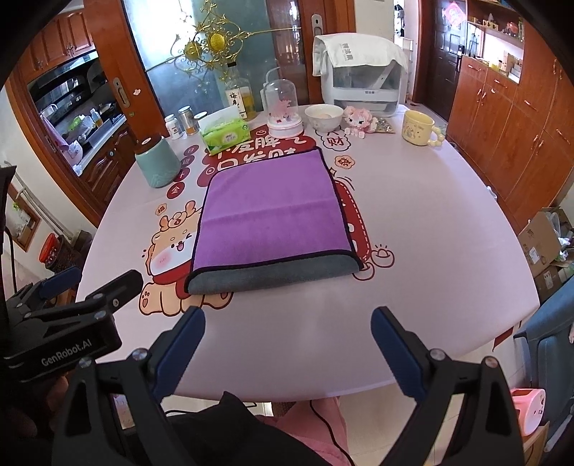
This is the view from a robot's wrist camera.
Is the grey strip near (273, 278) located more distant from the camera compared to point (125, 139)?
no
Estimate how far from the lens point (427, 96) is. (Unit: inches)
85 inches
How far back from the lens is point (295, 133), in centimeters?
58 centimeters
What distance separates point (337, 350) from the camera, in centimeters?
28 centimeters
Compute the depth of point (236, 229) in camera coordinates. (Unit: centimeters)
41 centimeters
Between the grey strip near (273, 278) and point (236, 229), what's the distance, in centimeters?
13 centimeters
